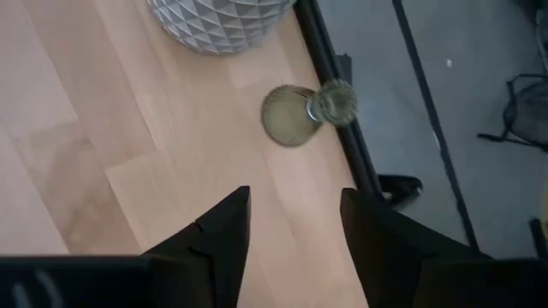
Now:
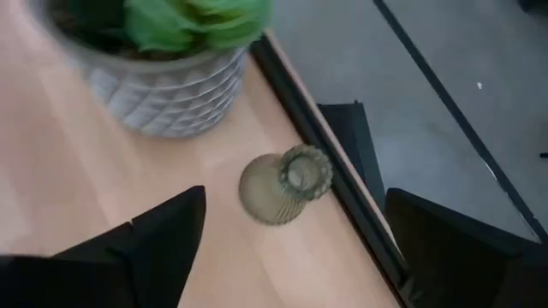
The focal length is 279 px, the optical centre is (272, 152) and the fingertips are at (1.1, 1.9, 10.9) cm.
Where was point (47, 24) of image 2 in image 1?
out of view
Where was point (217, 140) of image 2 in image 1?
[247, 64]
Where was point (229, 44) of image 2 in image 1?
out of view
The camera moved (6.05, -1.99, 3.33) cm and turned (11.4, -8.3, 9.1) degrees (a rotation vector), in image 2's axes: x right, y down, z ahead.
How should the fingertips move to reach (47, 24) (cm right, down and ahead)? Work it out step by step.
In image 1: out of view, so can't triangulate
Depth ≈ 13.9 cm
Right of the camera ≈ -11.4 cm
Down from the camera ≈ -6.5 cm
From the fingertips = (right, down, depth) − fingertips = (-11.4, -6.5, 13.9) − (1.1, 1.9, 10.9) = (-12.5, -8.4, 3.0) cm
Between the fingers? no
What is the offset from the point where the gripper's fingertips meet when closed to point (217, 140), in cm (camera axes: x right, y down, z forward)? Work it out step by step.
In image 1: (247, 64)
Lens distortion: small
Without the rotation = (247, 64) rotated by (-11.4, 8.3, -9.1) degrees = (279, 124)
Disparity in x = 279 − 217 = 62 px
Pixels from centre = 279 − 272 = 7 px
Depth = (focal length × move right − pixels from centre × move ahead) ÷ disparity = (279 × 6.05 − 7 × 3.33) ÷ 62 = (1687.95 − 23.31) ÷ 62 = 1664.64 ÷ 62 = 26.8 cm
Right of the camera = (x − centre x) × depth ÷ focal length = (217 − 272) × 26.8 ÷ 279 = -5.3 cm
Down from the camera = (y − centre y) × depth ÷ focal length = (140 − 152) × 26.8 ÷ 279 = -1.2 cm
From the fingertips = (right, down, depth) − fingertips = (-5.3, -1.2, 26.8) − (1.1, 1.9, 10.9) = (-6.4, -3.1, 15.9) cm
Between the fingers? no
